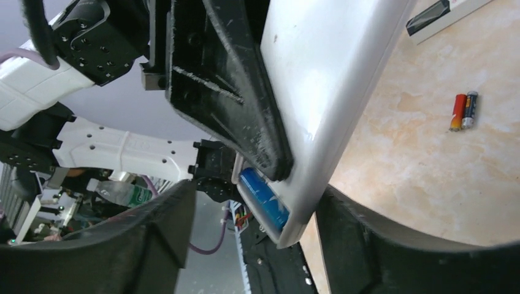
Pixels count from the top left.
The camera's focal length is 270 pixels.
Along the direction of approach, how far does the red battery at 455,127 lie ahead of the tips? -> 12.3 cm.
How far off is the blue battery at 275,209 from the hand's fingertips? -> 2.4 cm.
Sideways move to line up with the red battery at 455,127, please. -> Right 22.0 cm.
